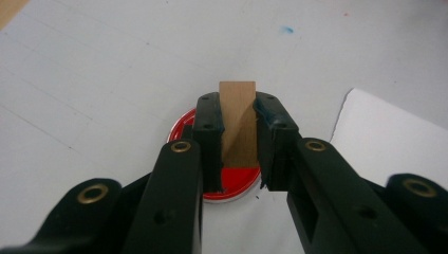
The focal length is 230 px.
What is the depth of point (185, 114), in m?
0.18
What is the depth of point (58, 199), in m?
0.19
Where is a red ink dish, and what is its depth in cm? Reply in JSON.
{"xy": [238, 183], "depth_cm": 16.9}
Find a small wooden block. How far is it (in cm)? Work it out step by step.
Position in the image: (239, 120)
Opposite edges: (237, 82), (241, 166)
Size in the image = √((241 − 237)² + (166 − 82)²) = 84 px
True size ≈ 3.8 cm
Distance from the camera = focal length × true size / size in the image = 230 × 3.8 / 84 = 10.4 cm
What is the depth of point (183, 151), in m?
0.07
